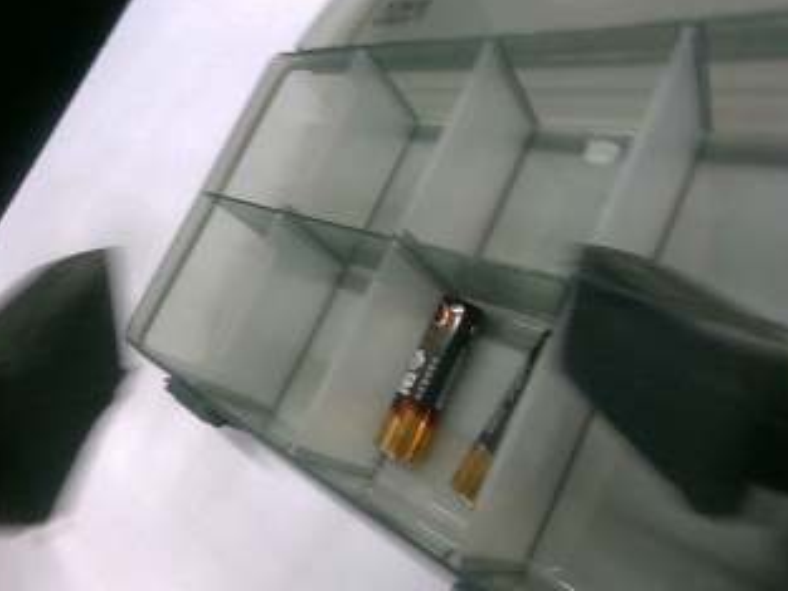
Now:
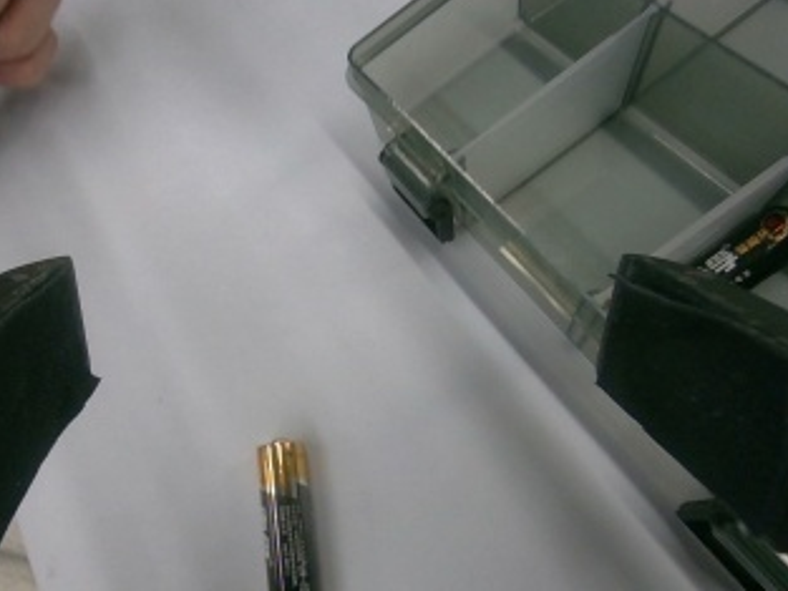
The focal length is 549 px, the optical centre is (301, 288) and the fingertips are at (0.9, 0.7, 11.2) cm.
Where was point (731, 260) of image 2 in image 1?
[421, 355]
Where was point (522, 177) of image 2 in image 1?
[298, 350]
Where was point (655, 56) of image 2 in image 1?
[327, 235]
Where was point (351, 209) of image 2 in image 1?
[199, 437]
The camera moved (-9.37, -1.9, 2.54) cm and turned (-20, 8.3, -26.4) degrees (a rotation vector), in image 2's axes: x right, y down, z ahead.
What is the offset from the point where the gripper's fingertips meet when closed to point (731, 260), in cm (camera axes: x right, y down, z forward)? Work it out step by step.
Match in image 1: (421, 355)
Lens distortion: small
With the camera's turn undone = (421, 355) rotated by (20, -8.3, 26.4) degrees = (344, 196)
Shift in x = 344 - 731 = -387 px
Pixels from centre = 344 - 301 = 43 px
Depth = (focal length * move right - pixels from centre * move ahead) / shift = (549 * (-9.37) - 43 * 2.54) / (-387) = (-5144.13 - 109.22) / (-387) = -5253.35 / (-387) = 13.6 cm
Right of the camera = (x - centre x) * depth / focal length = (731 - 301) * 13.6 / 549 = 10.7 cm
Down from the camera = (y - centre y) * depth / focal length = (260 - 288) * 13.6 / 549 = -0.7 cm
From the fingertips = (right, down, depth) - fingertips = (10.7, -0.7, 13.6) - (0.9, 0.7, 11.2) = (9.8, -1.4, 2.4) cm
Between the fingers? no
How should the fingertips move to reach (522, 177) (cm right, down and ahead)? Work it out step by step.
Match in image 1: (298, 350)
Lens distortion: small
With the camera's turn undone = (298, 350) rotated by (20, -8.3, 26.4) degrees = (235, 135)
Shift in x = 235 - 522 = -287 px
Pixels from centre = 235 - 301 = -66 px
Depth = (focal length * move right - pixels from centre * move ahead) / shift = (549 * (-9.37) - (-66) * 2.54) / (-287) = (-5144.13 - (-167.64)) / (-287) = -4976.49 / (-287) = 17.3 cm
Right of the camera = (x - centre x) * depth / focal length = (522 - 301) * 17.3 / 549 = 7.0 cm
Down from the camera = (y - centre y) * depth / focal length = (177 - 288) * 17.3 / 549 = -3.5 cm
From the fingertips = (right, down, depth) - fingertips = (7.0, -3.5, 17.3) - (0.9, 0.7, 11.2) = (6.1, -4.2, 6.1) cm
Between the fingers? no
